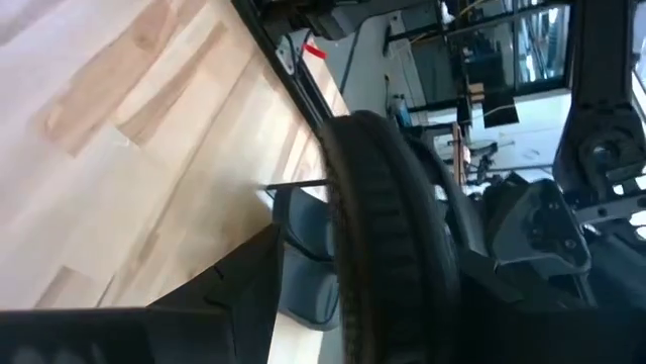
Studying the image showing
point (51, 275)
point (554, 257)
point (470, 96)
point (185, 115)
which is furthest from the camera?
point (470, 96)

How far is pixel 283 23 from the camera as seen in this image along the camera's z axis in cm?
51.2

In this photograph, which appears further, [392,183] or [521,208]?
[521,208]

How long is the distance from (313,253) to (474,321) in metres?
0.439

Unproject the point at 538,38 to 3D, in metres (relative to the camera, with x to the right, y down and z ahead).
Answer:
(2.943, -1.915, 4.412)

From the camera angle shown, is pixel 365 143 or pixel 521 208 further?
pixel 521 208

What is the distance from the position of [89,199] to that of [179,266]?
0.120 m

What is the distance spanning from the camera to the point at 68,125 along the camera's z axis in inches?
11.25

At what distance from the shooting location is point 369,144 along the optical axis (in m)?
0.084

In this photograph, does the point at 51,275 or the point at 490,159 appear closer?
the point at 51,275

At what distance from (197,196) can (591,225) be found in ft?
1.258

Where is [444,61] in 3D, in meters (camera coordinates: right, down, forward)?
(1.870, -1.807, 4.966)

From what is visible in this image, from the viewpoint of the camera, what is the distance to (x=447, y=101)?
4.626 metres

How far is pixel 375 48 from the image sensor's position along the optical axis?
4.262 meters

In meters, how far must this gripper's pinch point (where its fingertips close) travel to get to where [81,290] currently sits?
0.288

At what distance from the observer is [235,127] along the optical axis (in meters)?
0.481

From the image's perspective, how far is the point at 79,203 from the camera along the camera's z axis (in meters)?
0.287

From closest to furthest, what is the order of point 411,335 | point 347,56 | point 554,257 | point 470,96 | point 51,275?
point 411,335, point 554,257, point 51,275, point 347,56, point 470,96

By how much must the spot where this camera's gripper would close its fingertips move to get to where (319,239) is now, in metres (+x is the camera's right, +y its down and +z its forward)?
(-0.013, 0.073, 0.411)

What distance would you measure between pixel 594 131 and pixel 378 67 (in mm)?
4246

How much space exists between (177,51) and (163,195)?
0.587ft

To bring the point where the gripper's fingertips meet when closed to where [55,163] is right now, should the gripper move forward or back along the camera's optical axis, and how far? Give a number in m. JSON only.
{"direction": "forward", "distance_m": 0.165}

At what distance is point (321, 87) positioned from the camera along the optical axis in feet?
2.386

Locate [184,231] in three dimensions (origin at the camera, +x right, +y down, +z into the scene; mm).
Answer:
(-159, 58, 381)

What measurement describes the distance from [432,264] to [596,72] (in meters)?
0.345

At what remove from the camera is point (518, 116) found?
4006mm

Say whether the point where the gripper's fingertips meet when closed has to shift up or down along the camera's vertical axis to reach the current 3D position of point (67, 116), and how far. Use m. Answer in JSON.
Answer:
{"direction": "up", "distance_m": 0.074}
